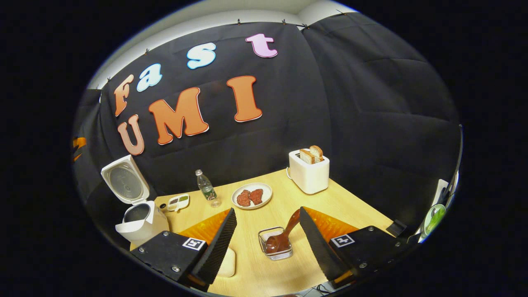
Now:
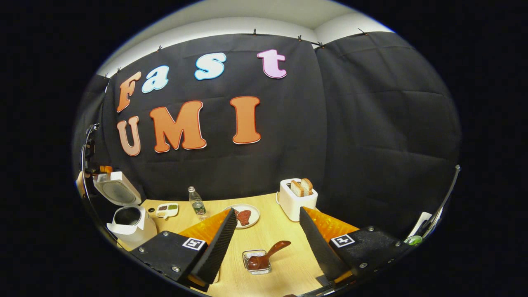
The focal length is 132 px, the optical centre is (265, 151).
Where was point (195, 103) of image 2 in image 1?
[192, 90]
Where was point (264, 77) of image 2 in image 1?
[256, 57]
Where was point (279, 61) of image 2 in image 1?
[268, 42]
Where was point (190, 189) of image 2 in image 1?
[198, 172]
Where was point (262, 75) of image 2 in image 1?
[254, 56]
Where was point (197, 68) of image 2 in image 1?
[189, 59]
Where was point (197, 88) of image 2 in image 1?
[192, 76]
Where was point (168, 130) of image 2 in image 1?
[169, 121]
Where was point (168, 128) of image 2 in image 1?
[169, 118]
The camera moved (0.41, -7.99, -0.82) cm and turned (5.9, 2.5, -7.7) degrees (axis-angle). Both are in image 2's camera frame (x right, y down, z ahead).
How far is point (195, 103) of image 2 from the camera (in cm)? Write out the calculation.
Match in image 1: (192, 90)
Lens distortion: too large to triangulate
Depth ≈ 62.1 cm
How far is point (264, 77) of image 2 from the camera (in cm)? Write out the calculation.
Match in image 1: (256, 57)
Lens distortion: too large to triangulate
Depth ≈ 67.7 cm
